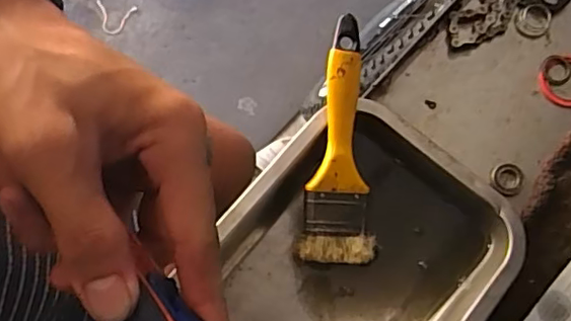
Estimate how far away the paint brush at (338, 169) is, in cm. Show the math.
Edge pixels: (354, 16), (316, 262)
Physical size across the view ≈ 18.7 cm
Size in pixels = √((354 − 316)² + (262 − 16)²) = 249 px
Focal length ≈ 580 px
Depth = focal length × physical size ÷ size in pixels = 580 × 18.7 ÷ 249 = 43.6 cm
